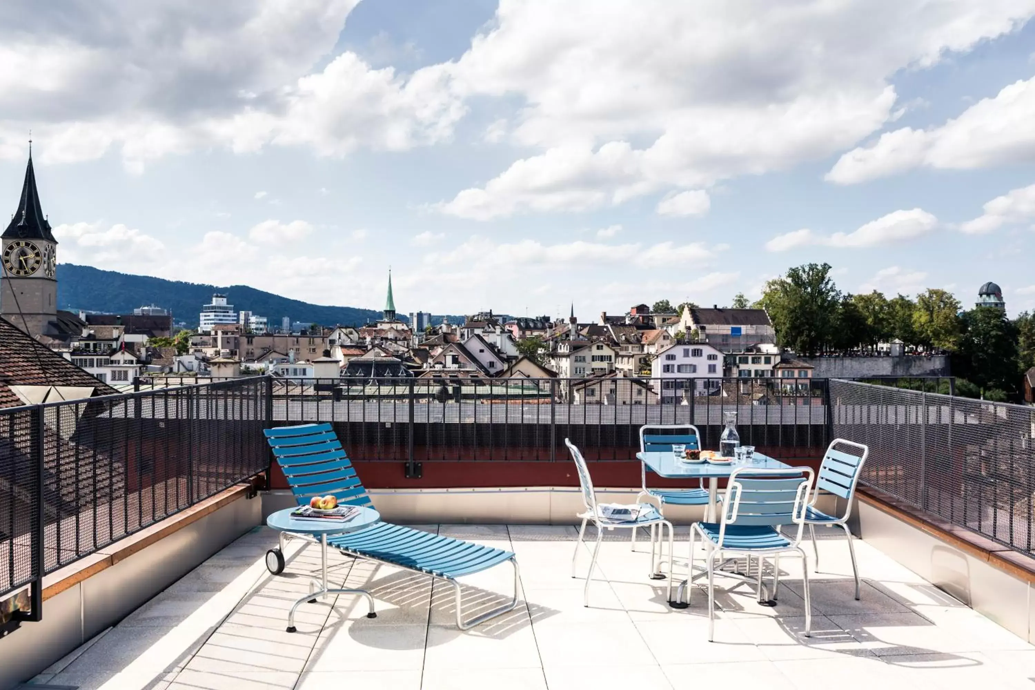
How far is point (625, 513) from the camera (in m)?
4.797
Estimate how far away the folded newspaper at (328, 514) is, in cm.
433.6
